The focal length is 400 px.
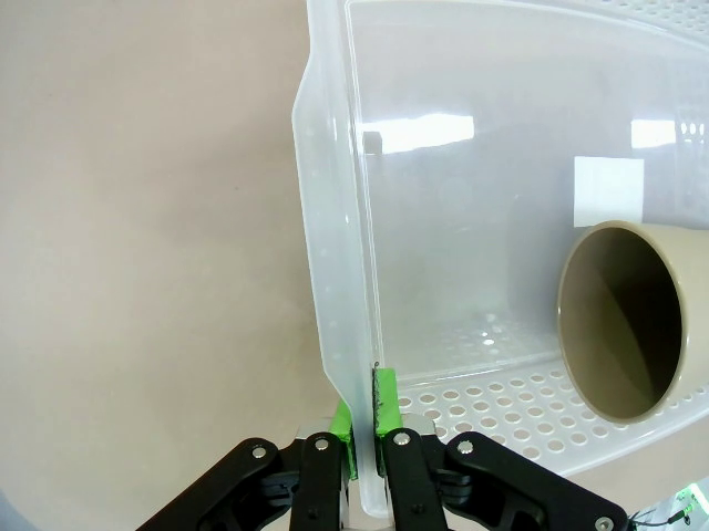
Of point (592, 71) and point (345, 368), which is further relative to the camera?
point (592, 71)

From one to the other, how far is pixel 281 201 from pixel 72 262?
5.55 inches

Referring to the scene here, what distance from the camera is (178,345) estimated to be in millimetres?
216

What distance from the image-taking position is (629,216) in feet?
0.621

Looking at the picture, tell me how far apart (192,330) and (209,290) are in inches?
1.10

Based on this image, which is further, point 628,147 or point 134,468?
point 134,468

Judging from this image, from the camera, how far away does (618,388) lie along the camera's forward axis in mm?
164

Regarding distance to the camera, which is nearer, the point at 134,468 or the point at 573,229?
the point at 573,229

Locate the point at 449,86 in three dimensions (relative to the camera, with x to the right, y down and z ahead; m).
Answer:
(0.045, -0.087, 0.173)

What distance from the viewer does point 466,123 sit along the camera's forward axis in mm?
178

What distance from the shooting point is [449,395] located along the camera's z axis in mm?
201

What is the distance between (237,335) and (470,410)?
129 millimetres

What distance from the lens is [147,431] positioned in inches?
9.26

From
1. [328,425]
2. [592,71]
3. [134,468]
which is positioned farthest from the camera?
[134,468]

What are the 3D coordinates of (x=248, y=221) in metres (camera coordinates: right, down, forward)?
(-0.053, -0.025, 0.196)

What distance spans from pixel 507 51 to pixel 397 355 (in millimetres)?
168

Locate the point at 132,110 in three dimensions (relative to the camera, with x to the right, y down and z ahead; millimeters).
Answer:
(-119, -86, 181)

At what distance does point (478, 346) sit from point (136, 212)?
0.201m

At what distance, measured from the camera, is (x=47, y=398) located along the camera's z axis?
0.235m

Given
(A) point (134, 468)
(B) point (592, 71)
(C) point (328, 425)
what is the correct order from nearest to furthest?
(C) point (328, 425), (B) point (592, 71), (A) point (134, 468)

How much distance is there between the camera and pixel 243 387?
0.728 ft

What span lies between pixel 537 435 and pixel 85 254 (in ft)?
0.860

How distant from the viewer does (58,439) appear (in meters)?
0.246
